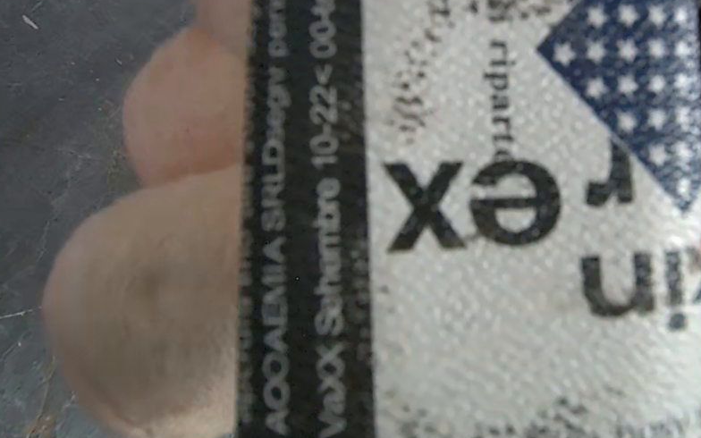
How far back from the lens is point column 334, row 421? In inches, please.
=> It's roughly 2.9 in from the lens.
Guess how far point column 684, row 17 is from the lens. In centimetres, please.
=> I'd estimate 6.4 cm.
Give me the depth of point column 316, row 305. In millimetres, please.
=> Around 72 mm.
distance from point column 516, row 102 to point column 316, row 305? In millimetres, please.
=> Looks like 31 mm.
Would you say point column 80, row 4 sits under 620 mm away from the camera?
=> yes
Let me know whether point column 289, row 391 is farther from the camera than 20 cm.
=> no
